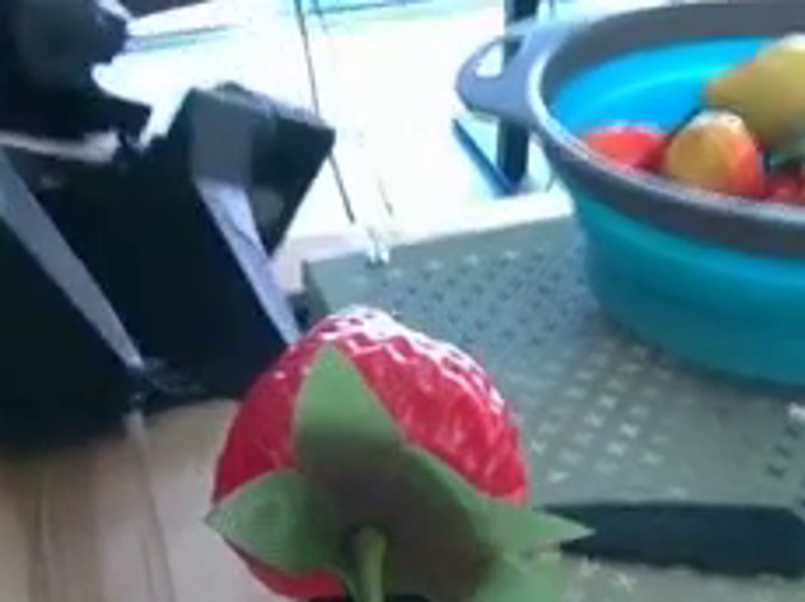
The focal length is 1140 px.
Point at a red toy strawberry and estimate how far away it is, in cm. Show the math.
Position in the image: (372, 509)
Endpoints: (238, 409), (532, 549)
Size in pixels = sqrt((532 - 238)**2 + (549 - 409)**2) = 326 px
Physical size ~ 3.2 cm
Depth = focal length * physical size / size in pixels = 1140 * 3.2 / 326 = 11.2 cm
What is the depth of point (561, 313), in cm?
42.0
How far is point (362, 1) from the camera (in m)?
3.414
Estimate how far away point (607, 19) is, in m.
0.429
